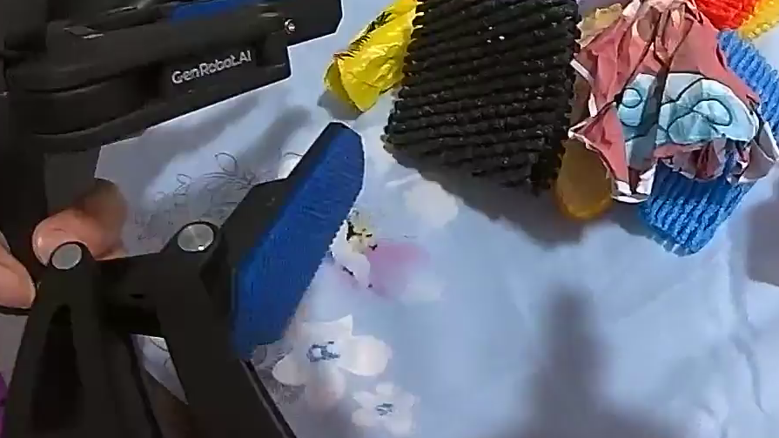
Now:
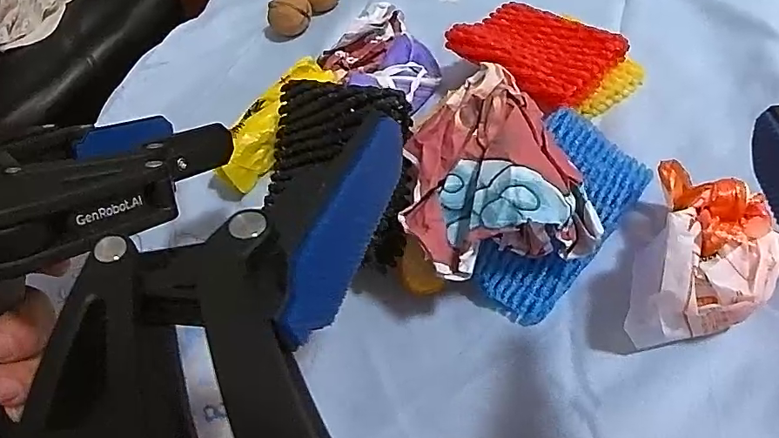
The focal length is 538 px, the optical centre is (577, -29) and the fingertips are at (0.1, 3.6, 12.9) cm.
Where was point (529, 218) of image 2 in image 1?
[721, 134]
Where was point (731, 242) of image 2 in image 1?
out of view
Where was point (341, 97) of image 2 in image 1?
[499, 6]
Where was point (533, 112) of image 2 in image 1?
[709, 29]
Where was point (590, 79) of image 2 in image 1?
[747, 4]
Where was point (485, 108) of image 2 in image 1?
[662, 21]
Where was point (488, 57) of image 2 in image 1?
out of view
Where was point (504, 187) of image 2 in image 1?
[696, 101]
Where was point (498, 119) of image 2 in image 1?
[677, 33]
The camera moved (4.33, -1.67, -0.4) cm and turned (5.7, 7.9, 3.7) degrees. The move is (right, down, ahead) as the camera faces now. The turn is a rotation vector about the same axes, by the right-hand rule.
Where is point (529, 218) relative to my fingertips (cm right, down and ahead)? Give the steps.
Same point in image 1: (721, 134)
Lens distortion: too large to triangulate
Estimated depth ≈ 16.2 cm
Right of the camera ≈ -1.6 cm
Down from the camera ≈ 8.1 cm
From the fingertips = (right, down, depth) - fingertips = (-1.6, 8.1, 16.2) - (0.1, 3.6, 12.9) = (-1.7, 4.5, 3.3) cm
Between the fingers? no
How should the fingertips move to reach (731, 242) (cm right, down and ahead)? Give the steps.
Same point in image 1: out of view, so can't triangulate
Estimated depth ≈ 16.0 cm
Right of the camera ≈ 5.2 cm
Down from the camera ≈ 9.2 cm
From the fingertips = (right, down, depth) - fingertips = (5.2, 9.2, 16.0) - (0.1, 3.6, 12.9) = (5.1, 5.6, 3.1) cm
Between the fingers? no
